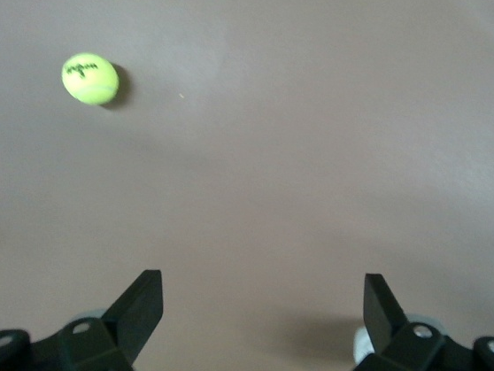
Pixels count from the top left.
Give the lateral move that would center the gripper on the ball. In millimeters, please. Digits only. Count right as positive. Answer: -251
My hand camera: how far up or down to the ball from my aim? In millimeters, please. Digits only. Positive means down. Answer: -147
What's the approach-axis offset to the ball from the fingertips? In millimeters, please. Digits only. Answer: 307
